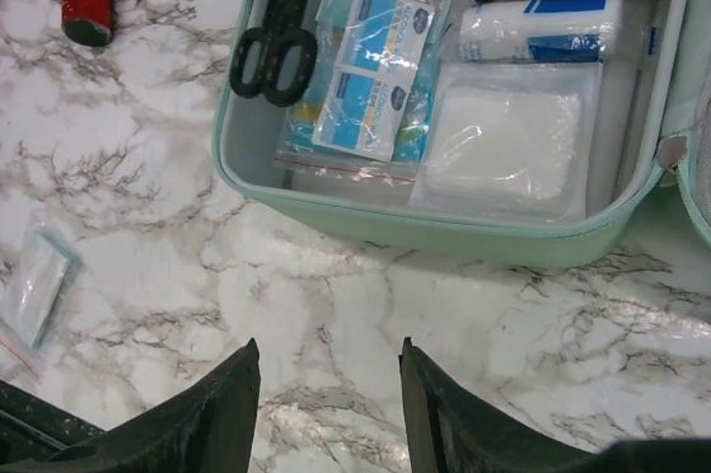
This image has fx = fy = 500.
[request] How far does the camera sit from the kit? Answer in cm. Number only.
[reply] 29.2
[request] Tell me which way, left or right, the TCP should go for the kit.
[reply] right
